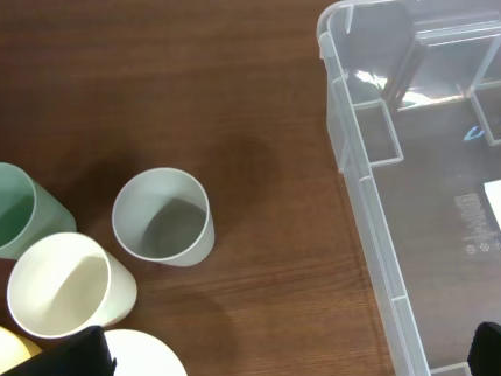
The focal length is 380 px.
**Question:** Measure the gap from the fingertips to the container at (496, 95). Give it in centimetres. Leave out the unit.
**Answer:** 44.7

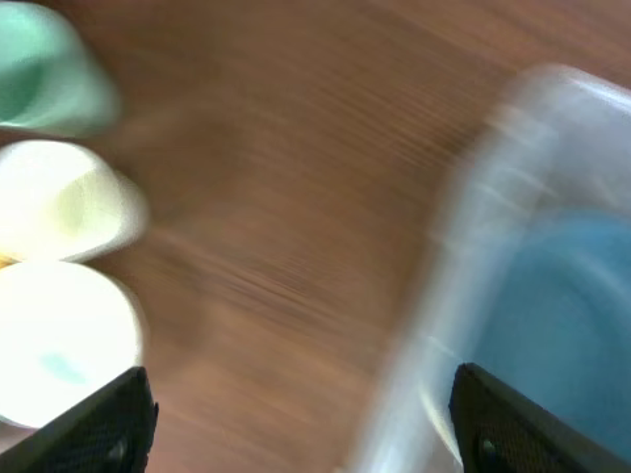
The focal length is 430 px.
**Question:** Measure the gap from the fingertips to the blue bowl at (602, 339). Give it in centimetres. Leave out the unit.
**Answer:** 32.8

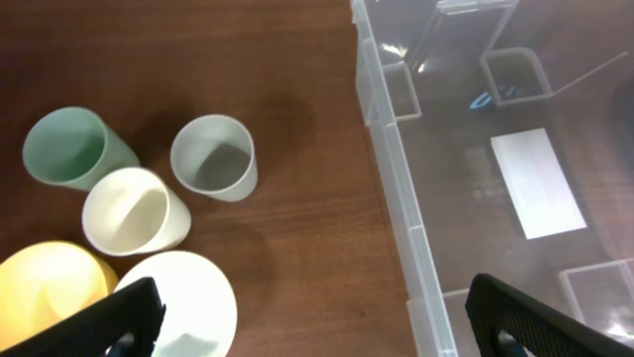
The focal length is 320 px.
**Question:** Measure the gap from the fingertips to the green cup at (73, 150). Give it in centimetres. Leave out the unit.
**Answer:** 36.9

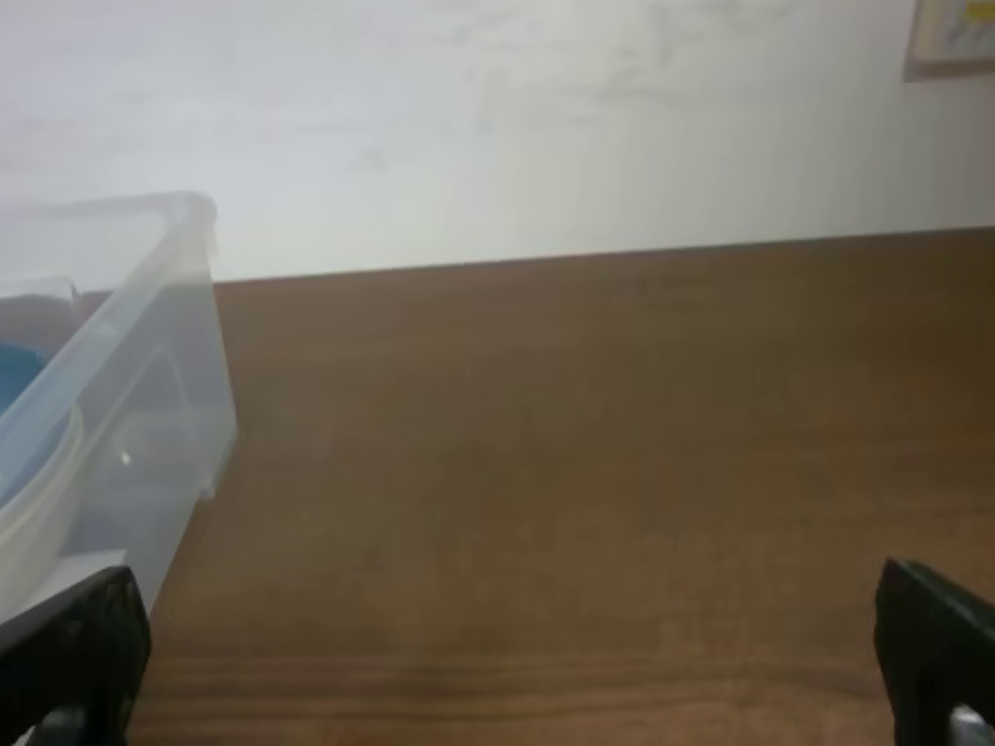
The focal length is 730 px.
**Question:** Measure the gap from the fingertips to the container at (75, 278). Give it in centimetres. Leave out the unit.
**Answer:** 38.6

